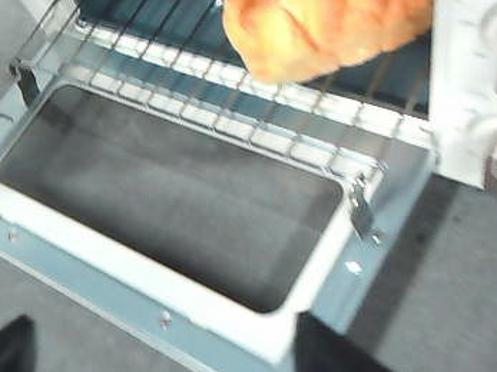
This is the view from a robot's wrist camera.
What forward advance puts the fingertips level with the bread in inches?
~8.7 inches
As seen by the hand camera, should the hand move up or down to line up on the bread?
Up
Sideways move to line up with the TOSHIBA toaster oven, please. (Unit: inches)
Right by 1.1 inches
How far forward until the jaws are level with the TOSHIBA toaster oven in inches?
~11.2 inches
